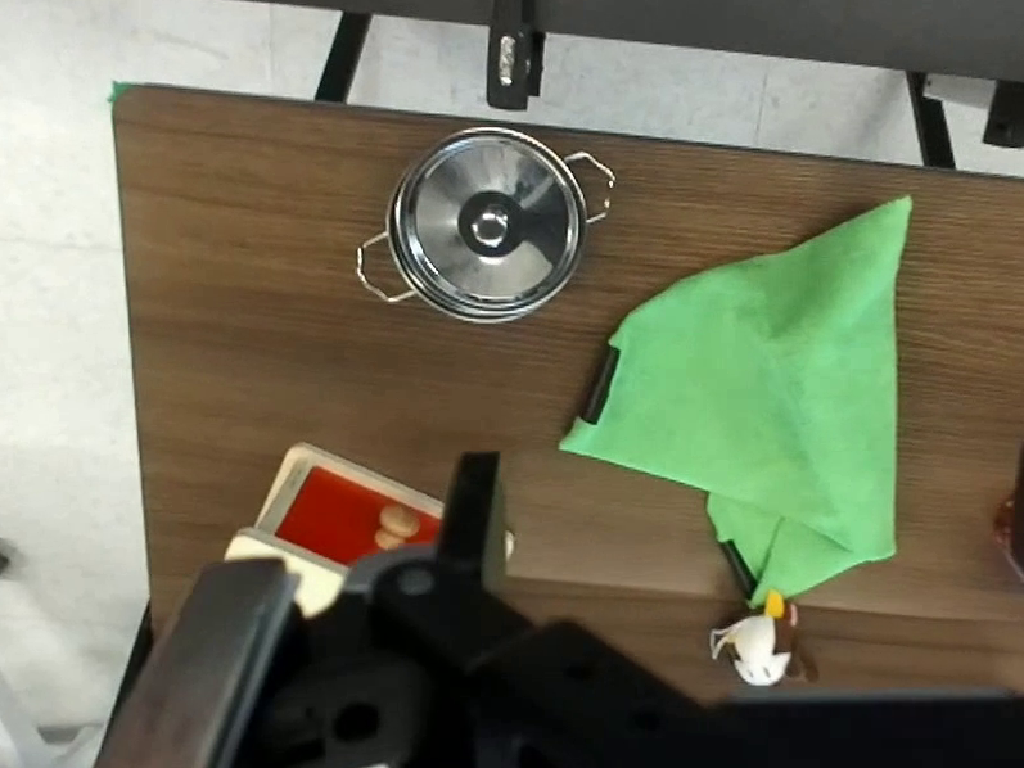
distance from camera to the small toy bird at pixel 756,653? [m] 0.578
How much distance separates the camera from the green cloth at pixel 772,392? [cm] 51.0
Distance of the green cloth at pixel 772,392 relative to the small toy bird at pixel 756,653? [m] 0.175
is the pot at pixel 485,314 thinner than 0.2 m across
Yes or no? Yes.
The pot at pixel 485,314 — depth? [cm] 49.8
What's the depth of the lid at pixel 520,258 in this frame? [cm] 47.5
